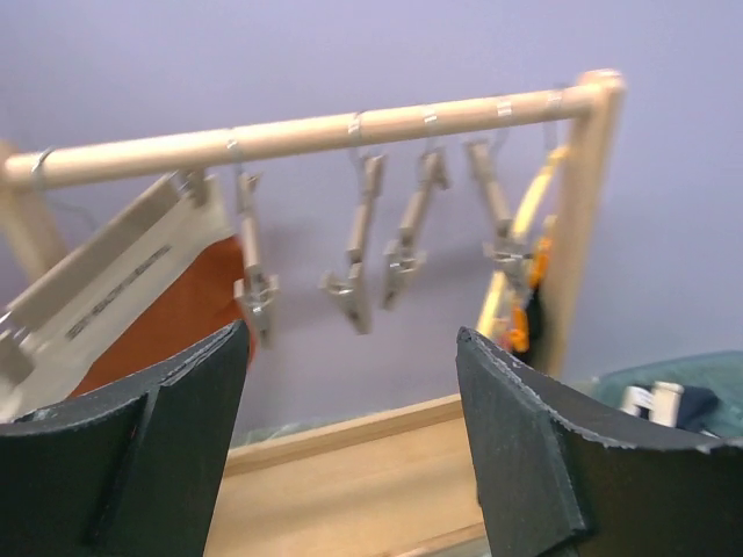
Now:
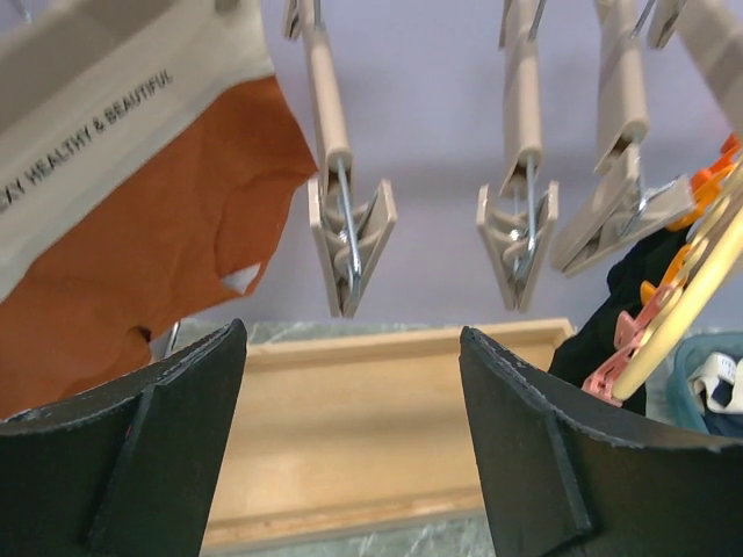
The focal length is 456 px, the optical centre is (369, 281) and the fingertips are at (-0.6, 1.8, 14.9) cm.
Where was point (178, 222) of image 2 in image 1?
[179, 336]
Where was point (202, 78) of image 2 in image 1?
[188, 244]
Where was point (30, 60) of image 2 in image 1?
[97, 251]
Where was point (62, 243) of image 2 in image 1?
[108, 353]
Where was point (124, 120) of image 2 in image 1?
[144, 275]
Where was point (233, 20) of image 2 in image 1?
[206, 208]
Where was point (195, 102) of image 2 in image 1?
[186, 259]
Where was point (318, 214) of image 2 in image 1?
[239, 295]
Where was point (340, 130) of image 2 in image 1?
[253, 258]
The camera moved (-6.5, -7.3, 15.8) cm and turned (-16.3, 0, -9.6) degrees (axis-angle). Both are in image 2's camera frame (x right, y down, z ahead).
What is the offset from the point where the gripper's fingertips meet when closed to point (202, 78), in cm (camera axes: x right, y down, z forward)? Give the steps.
Match in image 1: (188, 244)
Lens distortion: small
Corrected for the turn = (188, 244) rotated by (16.3, 0, 9.6) degrees = (195, 74)
Shift in x = 195 − 202 = -7 px, too small to triangulate
Depth by eye ≈ 31.2 cm
Right of the camera ≈ -11.6 cm
Down from the camera ≈ -14.1 cm
Offset = (right, down, depth) − fingertips = (-11.6, -14.1, 31.2) − (-0.6, 1.8, 14.9) = (-11.0, -15.9, 16.3) cm
If I closed now, would that point be between the fingertips? no
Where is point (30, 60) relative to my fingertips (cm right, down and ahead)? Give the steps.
Match in image 1: (97, 251)
Lens distortion: small
Corrected for the turn = (97, 251) rotated by (16.3, 0, 9.6) degrees = (97, 65)
Shift in x = 97 − 30 = 67 px
Pixels from centre = 97 − 369 = -272 px
Depth = (focal length × move right − pixels from centre × move ahead) ÷ shift = (456 × (-6.5) − (-272) × 15.8) ÷ 67 = (-2964 − (-4297.6)) ÷ 67 = 1333.6 ÷ 67 = 19.9 cm
Right of the camera ≈ -15.0 cm
Down from the camera ≈ -9.8 cm
Offset = (right, down, depth) − fingertips = (-15.0, -9.8, 19.9) − (-0.6, 1.8, 14.9) = (-14.4, -11.6, 5.0) cm
If I closed now, would that point be between the fingertips? no
